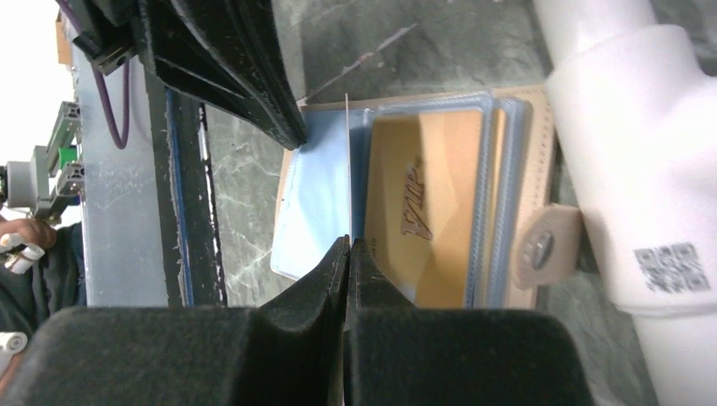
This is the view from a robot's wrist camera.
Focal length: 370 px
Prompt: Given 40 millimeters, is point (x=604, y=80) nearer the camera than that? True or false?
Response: false

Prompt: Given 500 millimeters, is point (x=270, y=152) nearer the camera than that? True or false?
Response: true

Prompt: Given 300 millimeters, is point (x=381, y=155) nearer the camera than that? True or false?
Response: true

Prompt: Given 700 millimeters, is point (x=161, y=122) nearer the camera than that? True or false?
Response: true

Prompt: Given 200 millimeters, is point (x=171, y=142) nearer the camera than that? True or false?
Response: false

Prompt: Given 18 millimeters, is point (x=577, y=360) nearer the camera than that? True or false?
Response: false

